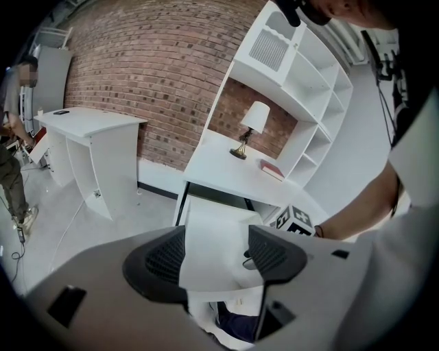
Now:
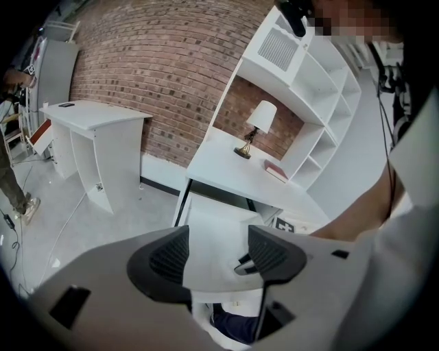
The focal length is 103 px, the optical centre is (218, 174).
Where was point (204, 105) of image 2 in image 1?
[198, 108]
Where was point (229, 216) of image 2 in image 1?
[228, 216]
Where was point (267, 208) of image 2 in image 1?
[265, 207]
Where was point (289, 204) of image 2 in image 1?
[286, 202]
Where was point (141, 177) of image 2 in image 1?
[139, 183]
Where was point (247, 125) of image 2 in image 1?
[242, 126]
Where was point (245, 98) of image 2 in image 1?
[238, 99]
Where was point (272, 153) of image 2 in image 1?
[268, 153]
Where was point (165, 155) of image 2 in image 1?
[162, 160]
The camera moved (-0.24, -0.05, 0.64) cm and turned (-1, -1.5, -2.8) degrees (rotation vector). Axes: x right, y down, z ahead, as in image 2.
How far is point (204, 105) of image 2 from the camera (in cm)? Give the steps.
In image 1: (198, 108)
Lens distortion: too large to triangulate
Depth ≈ 73.0 cm
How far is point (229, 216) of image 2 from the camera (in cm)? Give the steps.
In image 1: (228, 216)
Lens distortion: small
Without the rotation = (228, 216) rotated by (1, 1.5, 2.8) degrees = (229, 215)
Parallax in y = 215 − 216 = -1 px, too small to triangulate
Depth ≈ 44.7 cm
